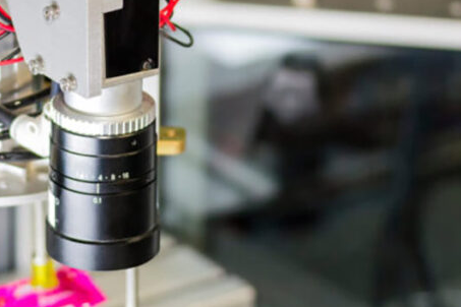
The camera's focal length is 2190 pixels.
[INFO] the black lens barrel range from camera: 652 mm
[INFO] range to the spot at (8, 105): 706 mm
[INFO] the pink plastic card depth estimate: 751 mm
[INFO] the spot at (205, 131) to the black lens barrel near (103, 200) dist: 346 mm
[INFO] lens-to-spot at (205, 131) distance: 996 mm
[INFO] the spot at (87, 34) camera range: 615 mm
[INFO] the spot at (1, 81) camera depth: 708 mm
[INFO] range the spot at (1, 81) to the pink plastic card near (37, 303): 87 mm
